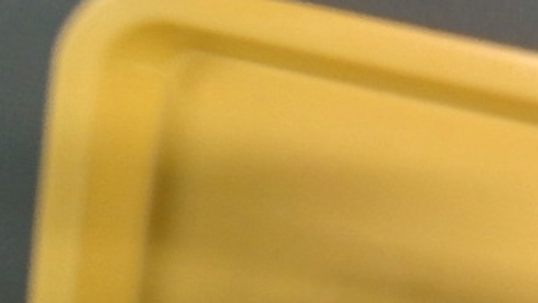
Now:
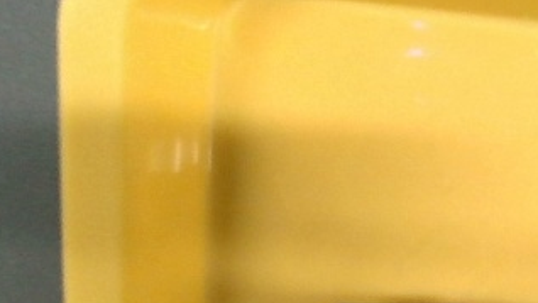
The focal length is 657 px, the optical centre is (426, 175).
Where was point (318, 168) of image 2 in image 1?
[228, 176]
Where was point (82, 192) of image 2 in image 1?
[58, 170]
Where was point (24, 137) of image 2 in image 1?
[30, 130]
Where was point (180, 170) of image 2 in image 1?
[129, 165]
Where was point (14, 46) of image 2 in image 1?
[32, 67]
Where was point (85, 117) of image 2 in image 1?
[66, 122]
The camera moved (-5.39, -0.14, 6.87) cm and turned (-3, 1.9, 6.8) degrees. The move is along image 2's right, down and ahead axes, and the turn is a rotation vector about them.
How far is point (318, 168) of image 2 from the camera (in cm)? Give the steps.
Match in image 1: (228, 176)
Lens distortion: small
Corrected for the turn = (228, 176) rotated by (3, -1.9, -6.8) degrees = (203, 166)
Disparity in x = 203 - 318 = -115 px
Pixels from centre = 203 - 426 = -223 px
Depth = (focal length · move right - pixels from centre · move ahead) / disparity = (657 · (-5.39) - (-223) · 6.87) / (-115) = (-3541.23 - (-1532.01)) / (-115) = -2009.22 / (-115) = 17.5 cm
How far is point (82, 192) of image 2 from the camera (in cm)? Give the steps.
Match in image 1: (58, 170)
Lens distortion: small
Corrected for the turn = (58, 170) rotated by (3, -1.9, -6.8) degrees = (29, 181)
Disparity in x = 29 - 82 = -53 px
Pixels from centre = 29 - 426 = -397 px
Depth = (focal length · move right - pixels from centre · move ahead) / disparity = (657 · (-5.39) - (-397) · 6.87) / (-53) = (-3541.23 - (-2727.39)) / (-53) = -813.84 / (-53) = 15.4 cm
